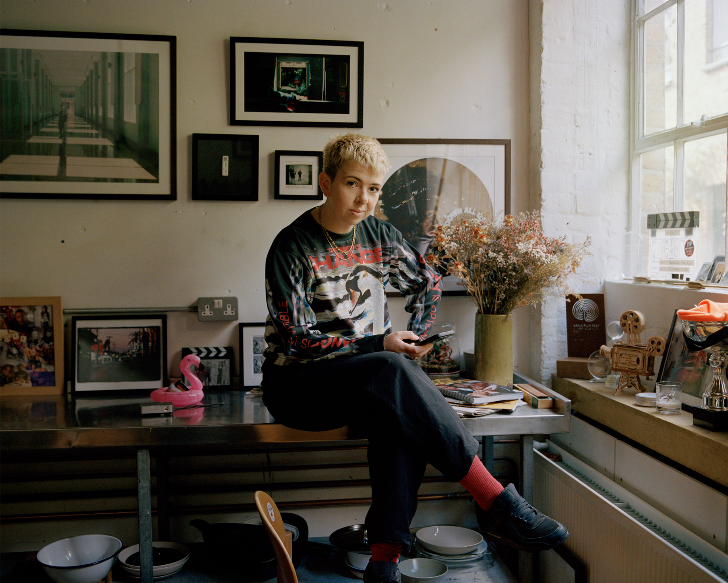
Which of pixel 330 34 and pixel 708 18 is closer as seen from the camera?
pixel 708 18

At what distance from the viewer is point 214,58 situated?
8.02 ft

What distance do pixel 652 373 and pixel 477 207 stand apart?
1031mm

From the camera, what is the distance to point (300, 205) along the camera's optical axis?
251 cm

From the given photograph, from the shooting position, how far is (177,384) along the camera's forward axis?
221cm

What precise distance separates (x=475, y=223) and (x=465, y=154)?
42cm

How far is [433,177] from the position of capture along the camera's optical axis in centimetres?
254

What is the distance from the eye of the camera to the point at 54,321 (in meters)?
2.38

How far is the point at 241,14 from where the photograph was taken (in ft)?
8.02

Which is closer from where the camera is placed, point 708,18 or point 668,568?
point 668,568

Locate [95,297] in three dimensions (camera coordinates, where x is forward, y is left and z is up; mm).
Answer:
(2449, 1193, -26)

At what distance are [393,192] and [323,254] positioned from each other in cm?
67

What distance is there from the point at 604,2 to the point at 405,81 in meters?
0.96

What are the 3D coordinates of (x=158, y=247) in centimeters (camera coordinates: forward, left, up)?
(247, 92, 19)

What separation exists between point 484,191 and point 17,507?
98.0 inches

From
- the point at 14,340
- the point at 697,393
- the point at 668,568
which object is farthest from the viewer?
the point at 14,340

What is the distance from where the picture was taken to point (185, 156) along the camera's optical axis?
246 centimetres

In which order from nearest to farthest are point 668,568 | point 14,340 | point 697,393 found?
1. point 668,568
2. point 697,393
3. point 14,340

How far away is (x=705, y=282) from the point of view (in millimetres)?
1995

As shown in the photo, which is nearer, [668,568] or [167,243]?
[668,568]

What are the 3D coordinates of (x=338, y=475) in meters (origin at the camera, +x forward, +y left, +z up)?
(2.53, 0.12, -0.85)

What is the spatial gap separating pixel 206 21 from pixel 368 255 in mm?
1313

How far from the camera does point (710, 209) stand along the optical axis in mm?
2070
